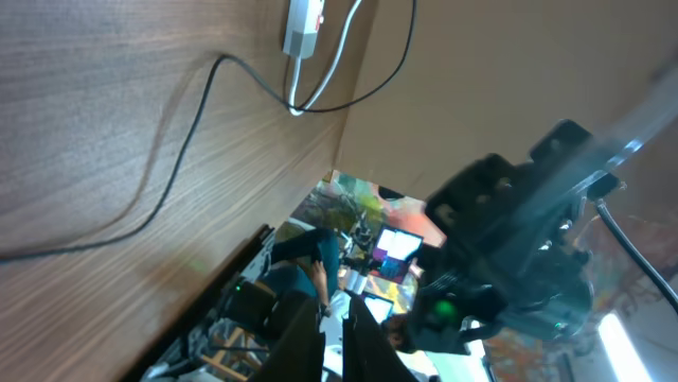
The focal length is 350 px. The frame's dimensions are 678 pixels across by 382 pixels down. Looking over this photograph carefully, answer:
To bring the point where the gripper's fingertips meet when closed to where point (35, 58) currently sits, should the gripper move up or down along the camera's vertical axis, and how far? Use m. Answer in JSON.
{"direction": "up", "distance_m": 0.105}

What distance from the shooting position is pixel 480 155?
32.94 inches

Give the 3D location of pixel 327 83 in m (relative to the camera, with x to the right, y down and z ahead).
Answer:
(-0.022, -0.203, 0.643)

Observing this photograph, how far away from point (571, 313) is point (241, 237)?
44.0 cm

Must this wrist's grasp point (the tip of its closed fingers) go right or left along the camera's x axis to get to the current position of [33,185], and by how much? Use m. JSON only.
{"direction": "left", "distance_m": 0.186}

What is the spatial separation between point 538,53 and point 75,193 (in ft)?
2.66

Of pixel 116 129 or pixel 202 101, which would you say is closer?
pixel 116 129

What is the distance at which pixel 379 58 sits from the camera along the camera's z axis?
81.5 centimetres

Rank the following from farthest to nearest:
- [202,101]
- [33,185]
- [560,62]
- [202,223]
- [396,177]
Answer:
[396,177] → [560,62] → [202,223] → [202,101] → [33,185]

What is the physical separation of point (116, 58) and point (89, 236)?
0.14 m

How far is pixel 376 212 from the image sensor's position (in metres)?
2.69

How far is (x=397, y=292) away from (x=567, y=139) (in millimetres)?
2657

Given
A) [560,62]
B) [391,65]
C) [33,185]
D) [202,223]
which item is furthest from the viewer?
[391,65]

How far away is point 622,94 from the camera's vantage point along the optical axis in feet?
2.26

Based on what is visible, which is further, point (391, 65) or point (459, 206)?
point (391, 65)

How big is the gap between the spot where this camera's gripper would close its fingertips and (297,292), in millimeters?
451

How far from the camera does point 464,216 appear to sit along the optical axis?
0.24 metres

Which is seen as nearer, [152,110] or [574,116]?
[152,110]

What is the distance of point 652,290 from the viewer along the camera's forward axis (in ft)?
7.79

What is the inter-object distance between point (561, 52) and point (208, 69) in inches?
27.78

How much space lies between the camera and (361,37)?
735 mm

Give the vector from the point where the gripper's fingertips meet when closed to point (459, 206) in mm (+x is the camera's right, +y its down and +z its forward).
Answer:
(90, -23, 160)

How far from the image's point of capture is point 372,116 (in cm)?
88.2

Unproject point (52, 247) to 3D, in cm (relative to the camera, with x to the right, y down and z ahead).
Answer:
(-19.9, 3.9, 23.5)

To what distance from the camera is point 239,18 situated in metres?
0.33

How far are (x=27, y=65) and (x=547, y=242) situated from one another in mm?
319

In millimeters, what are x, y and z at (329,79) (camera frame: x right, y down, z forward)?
(-18, -212, 645)
